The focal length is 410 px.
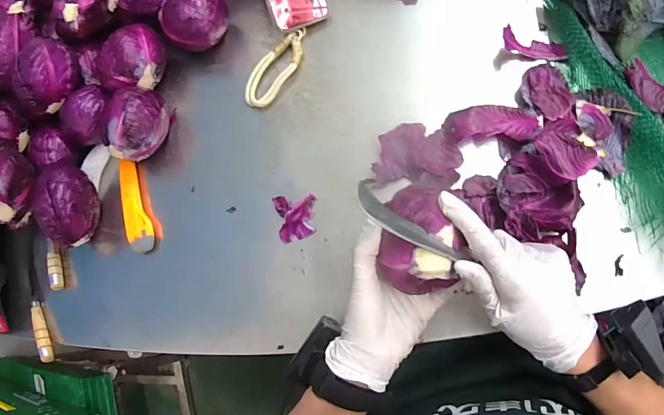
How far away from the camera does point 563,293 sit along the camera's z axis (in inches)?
10.99

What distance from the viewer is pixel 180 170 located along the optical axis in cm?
51.9

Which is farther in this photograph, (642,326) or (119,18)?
(119,18)

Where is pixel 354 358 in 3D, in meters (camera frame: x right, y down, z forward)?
(0.015, 0.120, 0.310)

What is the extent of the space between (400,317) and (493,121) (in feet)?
0.811

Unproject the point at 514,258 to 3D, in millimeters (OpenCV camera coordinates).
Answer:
(131, 38, 273)

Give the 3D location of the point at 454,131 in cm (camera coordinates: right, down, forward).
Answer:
(13.7, -8.5, 43.9)

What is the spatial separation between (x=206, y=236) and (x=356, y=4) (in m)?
0.364

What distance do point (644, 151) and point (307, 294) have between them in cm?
42.0

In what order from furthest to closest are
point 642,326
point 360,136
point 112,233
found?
point 112,233 → point 360,136 → point 642,326

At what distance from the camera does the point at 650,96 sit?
1.304 ft

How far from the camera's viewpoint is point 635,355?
239 mm

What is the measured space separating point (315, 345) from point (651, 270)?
385mm

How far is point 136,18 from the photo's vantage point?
509 mm

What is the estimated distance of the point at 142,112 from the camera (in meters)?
0.454

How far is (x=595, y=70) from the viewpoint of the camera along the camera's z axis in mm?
383

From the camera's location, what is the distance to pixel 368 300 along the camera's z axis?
1.020ft

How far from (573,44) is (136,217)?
58.9 centimetres

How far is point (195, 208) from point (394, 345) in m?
0.308

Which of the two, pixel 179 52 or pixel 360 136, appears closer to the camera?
pixel 360 136

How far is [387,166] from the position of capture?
1.470 feet

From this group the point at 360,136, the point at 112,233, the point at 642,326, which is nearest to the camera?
the point at 642,326
